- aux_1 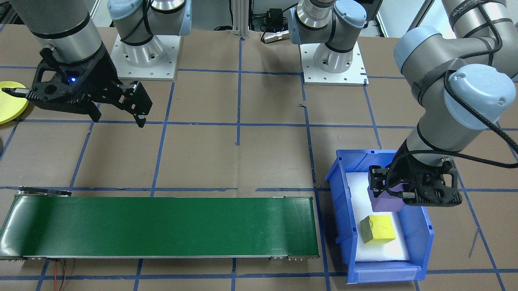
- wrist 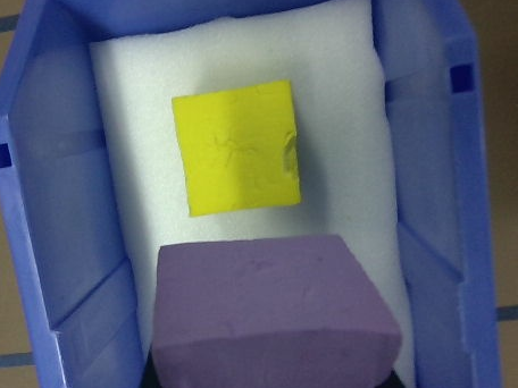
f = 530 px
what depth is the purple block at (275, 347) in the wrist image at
0.117 m
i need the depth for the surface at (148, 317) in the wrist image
0.341 m
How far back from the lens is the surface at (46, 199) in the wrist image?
0.246 m
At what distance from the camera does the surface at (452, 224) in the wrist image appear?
0.228 m
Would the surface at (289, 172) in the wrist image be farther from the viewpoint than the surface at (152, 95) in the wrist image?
no
